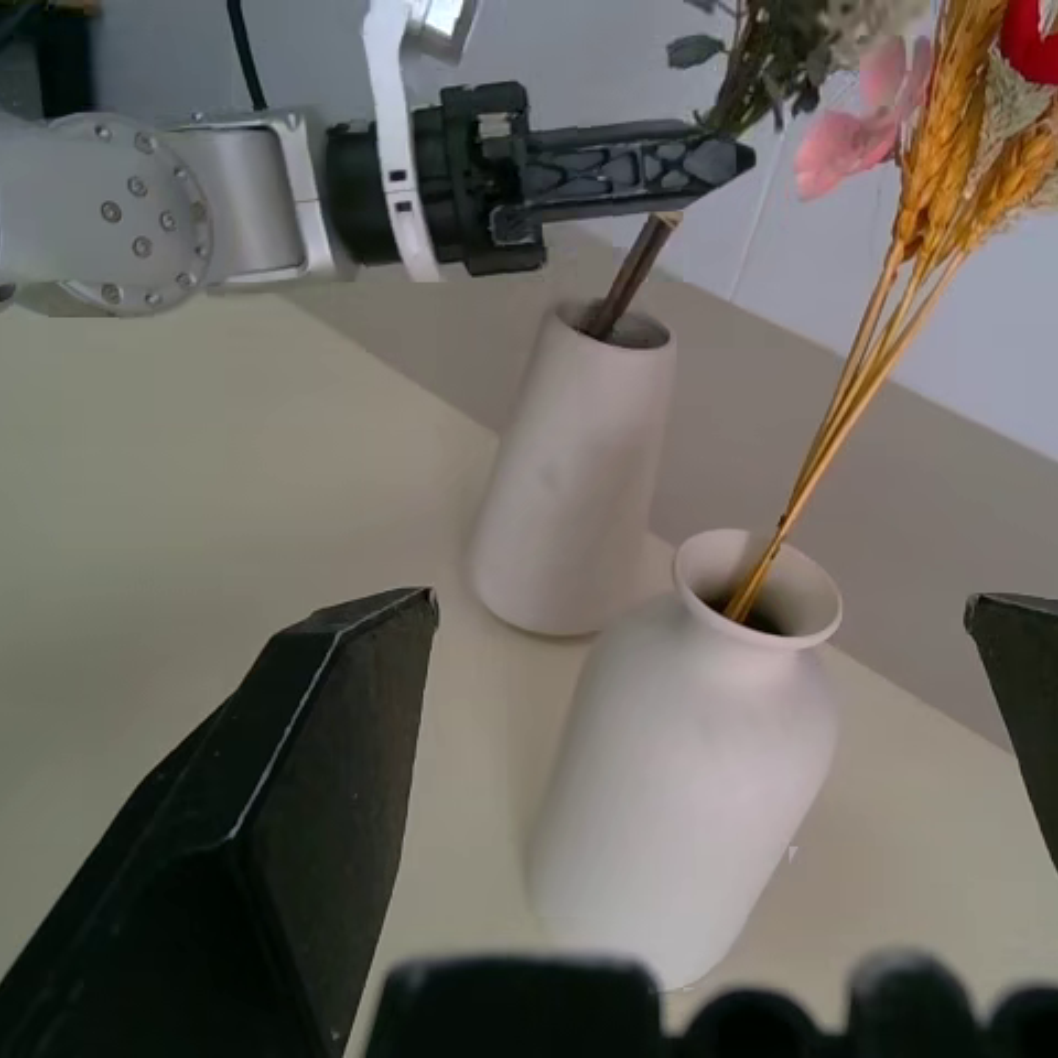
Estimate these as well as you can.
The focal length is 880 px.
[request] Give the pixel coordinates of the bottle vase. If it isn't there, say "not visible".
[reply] (684, 772)
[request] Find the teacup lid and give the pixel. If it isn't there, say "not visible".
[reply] not visible
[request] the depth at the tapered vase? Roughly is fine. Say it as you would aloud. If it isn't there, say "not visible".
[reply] three hundred fifty-nine millimetres
